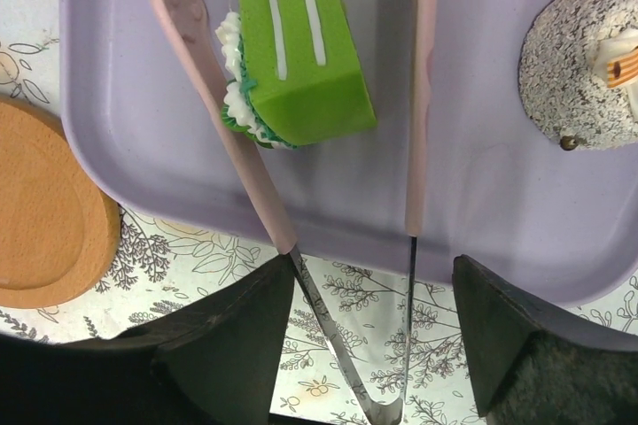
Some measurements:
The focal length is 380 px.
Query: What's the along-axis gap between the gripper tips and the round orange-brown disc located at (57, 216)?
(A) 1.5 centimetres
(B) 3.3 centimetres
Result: (A)
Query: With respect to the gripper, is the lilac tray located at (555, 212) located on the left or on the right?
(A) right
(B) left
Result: (A)
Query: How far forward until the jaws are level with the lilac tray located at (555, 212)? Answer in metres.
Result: 0.019 metres
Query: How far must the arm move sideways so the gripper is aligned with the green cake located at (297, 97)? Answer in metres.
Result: left by 0.019 metres
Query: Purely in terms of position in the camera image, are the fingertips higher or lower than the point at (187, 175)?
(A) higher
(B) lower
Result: (B)
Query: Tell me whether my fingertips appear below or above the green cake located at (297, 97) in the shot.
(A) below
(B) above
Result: (A)
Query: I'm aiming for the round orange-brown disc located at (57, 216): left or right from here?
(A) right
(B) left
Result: (B)
